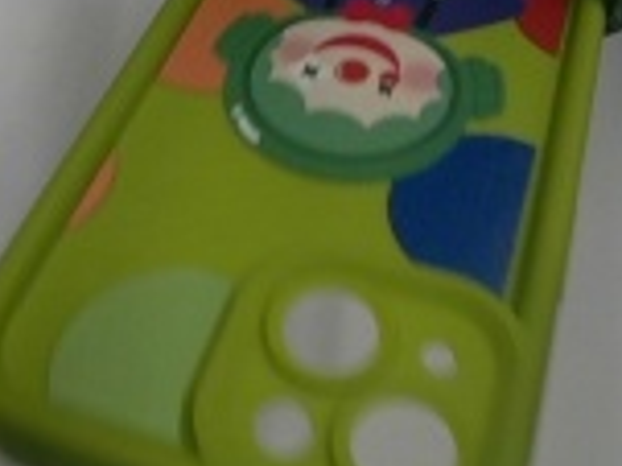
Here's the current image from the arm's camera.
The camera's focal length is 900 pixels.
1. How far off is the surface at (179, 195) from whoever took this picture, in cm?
Approximately 13.4 cm.
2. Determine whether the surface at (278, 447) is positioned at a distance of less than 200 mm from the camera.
Yep.
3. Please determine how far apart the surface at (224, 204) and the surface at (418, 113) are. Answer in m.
Approximately 0.036 m.
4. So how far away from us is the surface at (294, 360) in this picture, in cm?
Approximately 11.8 cm.
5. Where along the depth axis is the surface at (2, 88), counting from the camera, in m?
Approximately 0.283 m.
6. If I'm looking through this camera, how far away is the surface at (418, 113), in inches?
Approximately 5.8 in.
